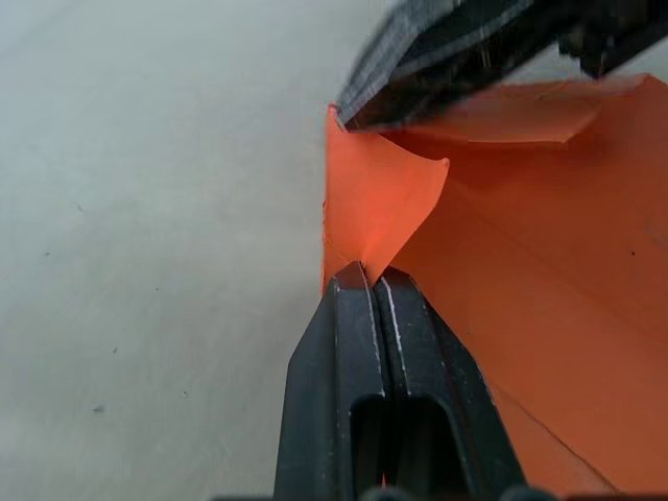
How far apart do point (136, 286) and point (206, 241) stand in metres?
0.025

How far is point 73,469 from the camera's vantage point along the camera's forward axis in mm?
95

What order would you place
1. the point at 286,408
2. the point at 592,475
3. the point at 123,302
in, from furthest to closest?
the point at 123,302 > the point at 592,475 > the point at 286,408

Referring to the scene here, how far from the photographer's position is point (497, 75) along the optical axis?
114mm

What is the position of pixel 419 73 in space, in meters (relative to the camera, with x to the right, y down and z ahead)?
(0.021, -0.043, 0.100)

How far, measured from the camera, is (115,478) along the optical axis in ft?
0.306

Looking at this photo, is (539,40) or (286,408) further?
(539,40)

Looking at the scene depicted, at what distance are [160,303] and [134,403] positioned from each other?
0.028m

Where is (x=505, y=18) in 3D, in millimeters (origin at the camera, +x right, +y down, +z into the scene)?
(39, -53, 93)

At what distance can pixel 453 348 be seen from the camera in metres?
0.065

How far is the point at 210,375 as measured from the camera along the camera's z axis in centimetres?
10.5

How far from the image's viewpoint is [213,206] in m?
0.140

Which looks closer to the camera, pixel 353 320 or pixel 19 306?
pixel 353 320

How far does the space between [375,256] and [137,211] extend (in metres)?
0.088

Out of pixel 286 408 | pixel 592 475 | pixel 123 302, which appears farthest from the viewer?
pixel 123 302

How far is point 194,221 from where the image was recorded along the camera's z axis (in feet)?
0.448

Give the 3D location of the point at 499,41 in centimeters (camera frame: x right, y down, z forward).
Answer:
(4.0, -5.0, 9.8)

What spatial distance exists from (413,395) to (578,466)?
5.9 centimetres

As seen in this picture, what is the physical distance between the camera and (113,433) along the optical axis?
0.099 meters

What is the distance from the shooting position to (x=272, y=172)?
0.480 feet

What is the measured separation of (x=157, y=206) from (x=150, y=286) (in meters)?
0.033

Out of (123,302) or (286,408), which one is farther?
(123,302)

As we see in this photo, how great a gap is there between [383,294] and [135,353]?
0.075 m
